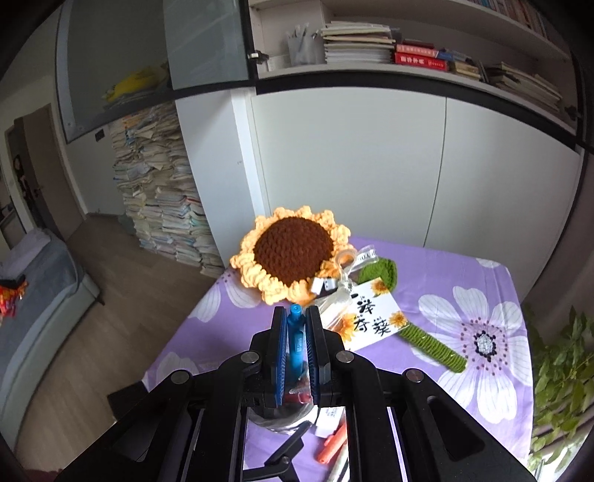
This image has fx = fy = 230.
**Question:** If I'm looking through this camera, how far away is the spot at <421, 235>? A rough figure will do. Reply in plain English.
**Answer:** The camera is 62 cm from the spot at <421, 235>.

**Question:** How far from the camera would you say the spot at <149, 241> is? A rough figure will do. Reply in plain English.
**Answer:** 134 cm.

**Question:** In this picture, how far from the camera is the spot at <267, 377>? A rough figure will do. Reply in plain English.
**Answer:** 7 cm, roughly.

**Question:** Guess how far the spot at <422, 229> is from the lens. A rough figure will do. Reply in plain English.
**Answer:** 60 cm.

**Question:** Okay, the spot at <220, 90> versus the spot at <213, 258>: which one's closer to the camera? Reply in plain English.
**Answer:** The nearer one is the spot at <220, 90>.

